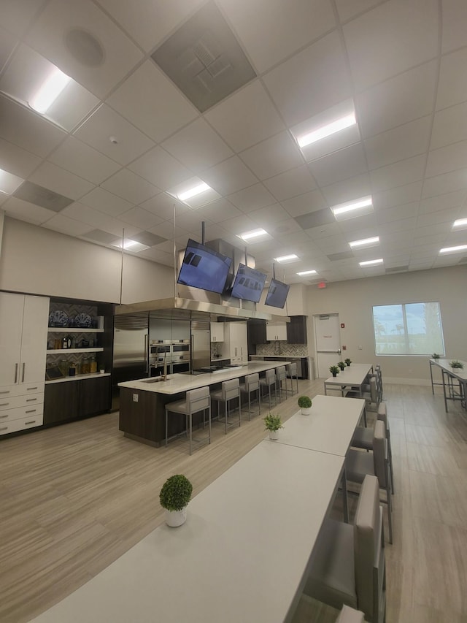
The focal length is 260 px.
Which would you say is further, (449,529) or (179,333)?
(179,333)

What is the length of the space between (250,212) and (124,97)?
232 centimetres

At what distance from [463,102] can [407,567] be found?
3.75 metres

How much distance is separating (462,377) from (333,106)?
4.76 m

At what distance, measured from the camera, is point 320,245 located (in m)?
5.66

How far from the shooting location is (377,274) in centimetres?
837

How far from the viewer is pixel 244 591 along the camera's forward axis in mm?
817

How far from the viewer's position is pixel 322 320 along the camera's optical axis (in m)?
9.59

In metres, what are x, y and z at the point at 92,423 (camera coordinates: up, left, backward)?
(-2.11, 2.66, -4.82)

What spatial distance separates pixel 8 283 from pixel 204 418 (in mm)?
3927

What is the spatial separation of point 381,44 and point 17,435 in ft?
21.1

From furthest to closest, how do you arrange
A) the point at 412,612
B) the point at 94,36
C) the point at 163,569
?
the point at 94,36 > the point at 412,612 > the point at 163,569

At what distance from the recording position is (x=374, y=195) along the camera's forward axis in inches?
147

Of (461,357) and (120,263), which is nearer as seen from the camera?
(120,263)

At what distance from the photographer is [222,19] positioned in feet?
5.41

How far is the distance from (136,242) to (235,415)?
407 cm

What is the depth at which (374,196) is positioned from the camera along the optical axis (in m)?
3.78

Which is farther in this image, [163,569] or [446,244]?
[446,244]

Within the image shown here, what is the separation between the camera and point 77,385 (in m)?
4.93

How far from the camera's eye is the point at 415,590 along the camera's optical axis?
5.20 feet

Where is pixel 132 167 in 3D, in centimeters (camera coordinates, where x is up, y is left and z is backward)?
(168, 118, -299)

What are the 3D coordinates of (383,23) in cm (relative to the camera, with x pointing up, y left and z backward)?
(189, -99, -168)

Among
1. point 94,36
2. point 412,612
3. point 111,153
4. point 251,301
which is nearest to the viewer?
point 412,612
